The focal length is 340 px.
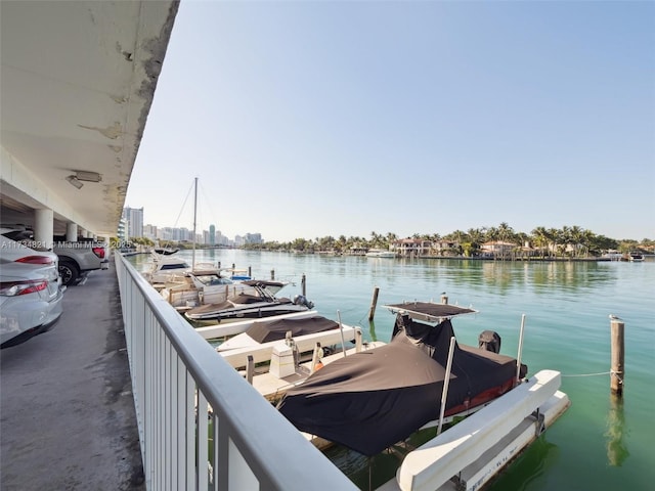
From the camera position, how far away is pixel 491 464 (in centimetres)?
493

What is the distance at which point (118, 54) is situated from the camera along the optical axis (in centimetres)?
254

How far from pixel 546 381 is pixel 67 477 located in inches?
285

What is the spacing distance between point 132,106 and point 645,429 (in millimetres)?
10456

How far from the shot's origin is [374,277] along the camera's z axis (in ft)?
124

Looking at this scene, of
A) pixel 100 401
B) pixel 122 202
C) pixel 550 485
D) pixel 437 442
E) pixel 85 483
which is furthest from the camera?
pixel 122 202

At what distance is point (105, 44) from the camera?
2.43 metres

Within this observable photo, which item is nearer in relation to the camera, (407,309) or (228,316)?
(407,309)

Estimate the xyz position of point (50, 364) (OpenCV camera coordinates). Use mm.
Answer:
(-3095, 1333, 3773)

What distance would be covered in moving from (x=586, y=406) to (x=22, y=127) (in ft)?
37.9

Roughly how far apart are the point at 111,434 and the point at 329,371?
10.8 ft

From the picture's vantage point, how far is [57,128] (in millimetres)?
3926

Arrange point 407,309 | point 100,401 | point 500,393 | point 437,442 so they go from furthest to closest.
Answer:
point 407,309
point 500,393
point 437,442
point 100,401

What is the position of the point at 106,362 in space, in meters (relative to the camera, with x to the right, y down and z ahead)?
(-2.54, 1.35, 3.88)

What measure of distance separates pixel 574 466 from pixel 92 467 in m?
7.08

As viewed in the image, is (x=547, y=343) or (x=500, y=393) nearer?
(x=500, y=393)

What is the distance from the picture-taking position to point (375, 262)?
247ft

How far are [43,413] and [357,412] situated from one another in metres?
3.27

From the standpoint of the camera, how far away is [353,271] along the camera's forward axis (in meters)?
46.2

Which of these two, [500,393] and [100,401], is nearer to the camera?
[100,401]

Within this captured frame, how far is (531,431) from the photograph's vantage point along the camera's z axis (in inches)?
232

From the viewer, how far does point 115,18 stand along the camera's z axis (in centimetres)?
219

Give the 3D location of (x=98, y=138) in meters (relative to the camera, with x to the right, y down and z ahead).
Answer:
(-2.85, -1.33, 4.21)
